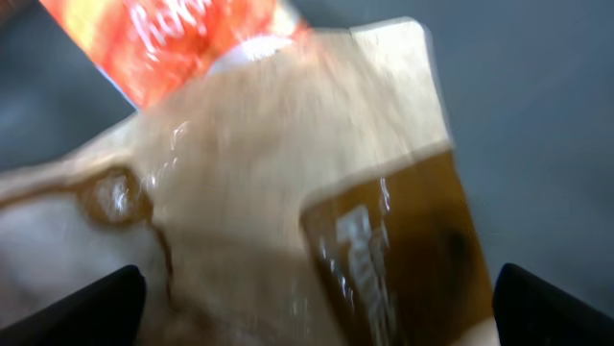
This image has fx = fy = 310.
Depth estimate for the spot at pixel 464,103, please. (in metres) 0.118 metres.
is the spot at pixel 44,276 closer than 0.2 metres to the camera Yes.
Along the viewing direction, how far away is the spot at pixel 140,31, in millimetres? 88 millimetres.
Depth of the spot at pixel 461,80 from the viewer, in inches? 4.6 inches.
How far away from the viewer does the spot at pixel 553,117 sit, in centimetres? 12.0 centimetres.
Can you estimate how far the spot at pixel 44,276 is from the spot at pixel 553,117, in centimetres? 18.7 centimetres.
